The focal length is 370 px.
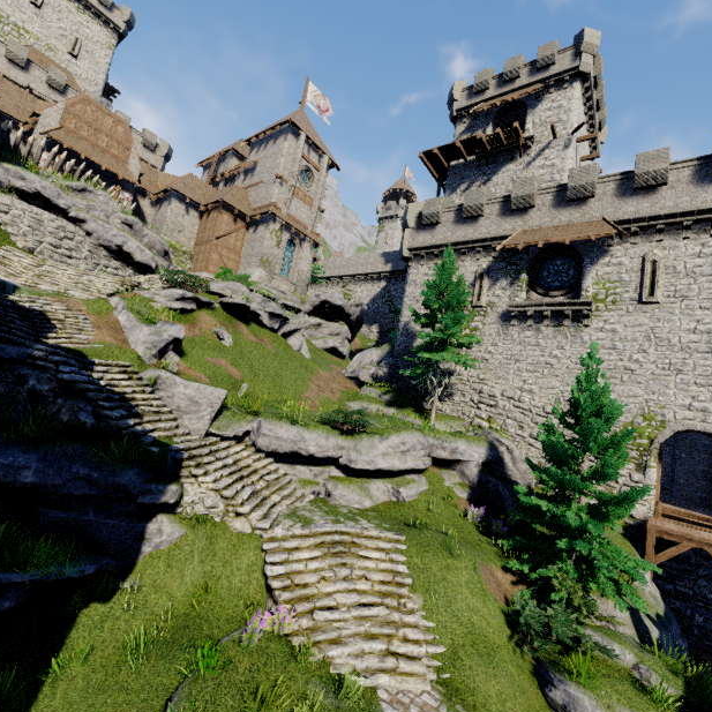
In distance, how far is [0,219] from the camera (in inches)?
679

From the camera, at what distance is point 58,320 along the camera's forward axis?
12.8 meters

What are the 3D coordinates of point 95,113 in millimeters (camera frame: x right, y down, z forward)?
(-19371, -17981, 27302)

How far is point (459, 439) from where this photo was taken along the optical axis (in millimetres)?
16102

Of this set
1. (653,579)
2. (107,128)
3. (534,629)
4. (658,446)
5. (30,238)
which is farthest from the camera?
(107,128)

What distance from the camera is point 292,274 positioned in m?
35.5

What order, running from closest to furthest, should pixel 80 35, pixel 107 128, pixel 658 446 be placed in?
1. pixel 658 446
2. pixel 107 128
3. pixel 80 35

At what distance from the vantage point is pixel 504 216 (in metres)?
23.2

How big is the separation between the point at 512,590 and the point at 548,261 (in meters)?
18.2

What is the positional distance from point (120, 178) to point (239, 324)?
1720 centimetres

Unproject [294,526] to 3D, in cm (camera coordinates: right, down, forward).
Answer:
(-177, 492, 1060)

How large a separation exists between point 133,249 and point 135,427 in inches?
636

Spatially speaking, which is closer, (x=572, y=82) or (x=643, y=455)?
(x=643, y=455)

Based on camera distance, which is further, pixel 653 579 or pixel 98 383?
pixel 653 579

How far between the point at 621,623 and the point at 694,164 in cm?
2038

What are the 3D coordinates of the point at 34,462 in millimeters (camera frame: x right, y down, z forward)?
(-7167, 2359, 8138)

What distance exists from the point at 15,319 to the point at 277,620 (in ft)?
38.8

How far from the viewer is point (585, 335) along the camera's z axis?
769 inches

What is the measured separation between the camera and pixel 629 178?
19.5 m

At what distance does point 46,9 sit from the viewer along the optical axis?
3981cm

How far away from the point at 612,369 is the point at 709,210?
27.5ft

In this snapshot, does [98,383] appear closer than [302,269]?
Yes

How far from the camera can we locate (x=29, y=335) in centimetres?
1141
